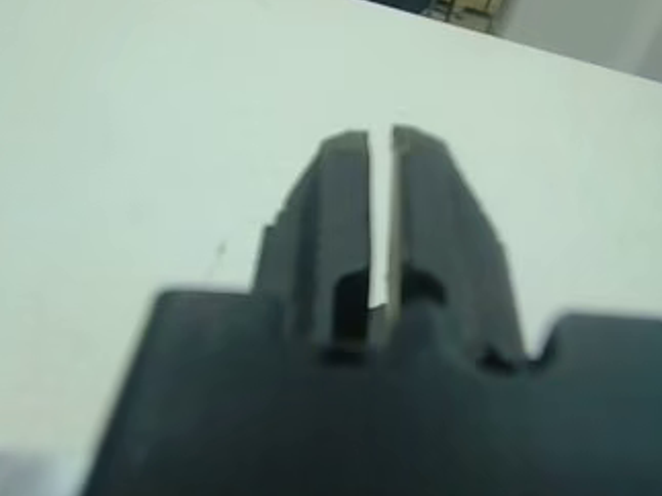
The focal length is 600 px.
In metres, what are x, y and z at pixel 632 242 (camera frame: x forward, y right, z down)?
(0.341, 0.175, -0.003)

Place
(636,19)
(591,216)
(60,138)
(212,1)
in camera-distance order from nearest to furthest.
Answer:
(60,138) < (591,216) < (212,1) < (636,19)

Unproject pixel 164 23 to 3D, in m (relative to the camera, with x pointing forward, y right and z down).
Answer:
(0.455, -0.126, -0.171)

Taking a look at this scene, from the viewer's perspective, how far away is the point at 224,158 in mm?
307

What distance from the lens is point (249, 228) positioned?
0.863 feet

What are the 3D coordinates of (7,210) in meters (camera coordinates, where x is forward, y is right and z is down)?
(0.236, -0.121, -0.015)

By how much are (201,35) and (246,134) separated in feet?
0.52

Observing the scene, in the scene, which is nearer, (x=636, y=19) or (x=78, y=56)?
(x=78, y=56)

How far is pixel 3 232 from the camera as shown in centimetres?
22.5

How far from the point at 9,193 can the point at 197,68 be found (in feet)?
0.60

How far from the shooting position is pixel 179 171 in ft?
0.94

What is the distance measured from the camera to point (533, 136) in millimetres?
448

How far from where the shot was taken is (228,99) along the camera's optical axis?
1.205ft

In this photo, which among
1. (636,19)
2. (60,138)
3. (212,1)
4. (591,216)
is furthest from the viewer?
(636,19)

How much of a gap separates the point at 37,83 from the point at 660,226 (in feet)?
1.23

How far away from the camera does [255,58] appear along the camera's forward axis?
43.8 cm

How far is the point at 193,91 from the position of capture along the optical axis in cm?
36.7

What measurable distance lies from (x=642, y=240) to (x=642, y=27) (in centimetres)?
272.2

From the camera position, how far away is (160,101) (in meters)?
0.34

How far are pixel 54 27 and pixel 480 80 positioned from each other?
1.146 ft

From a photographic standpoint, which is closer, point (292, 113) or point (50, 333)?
point (50, 333)

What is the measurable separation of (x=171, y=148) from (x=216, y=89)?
0.09m

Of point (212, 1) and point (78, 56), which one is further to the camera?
point (212, 1)
